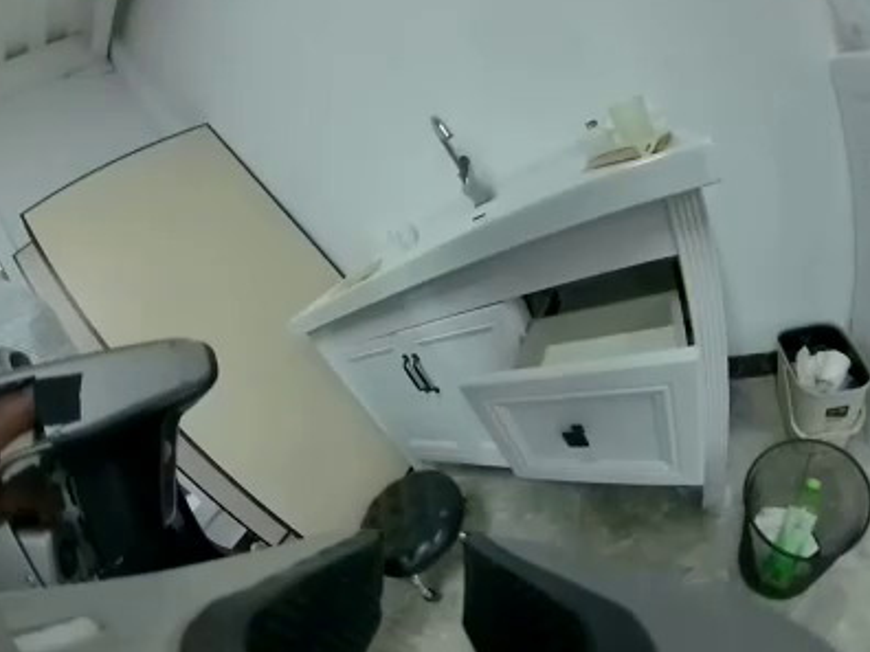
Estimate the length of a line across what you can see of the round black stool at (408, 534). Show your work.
True size ≈ 31.9 cm
Edge pixels: (392, 576), (434, 469)
Apparent size = √((434 - 392)² + (576 - 469)²) = 115 px
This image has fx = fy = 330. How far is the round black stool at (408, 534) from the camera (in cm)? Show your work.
Depth = focal length · true size / apparent size = 330 · 31.9 / 115 = 91.5 cm
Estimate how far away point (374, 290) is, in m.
0.65
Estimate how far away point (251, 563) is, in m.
0.08
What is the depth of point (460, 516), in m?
0.83
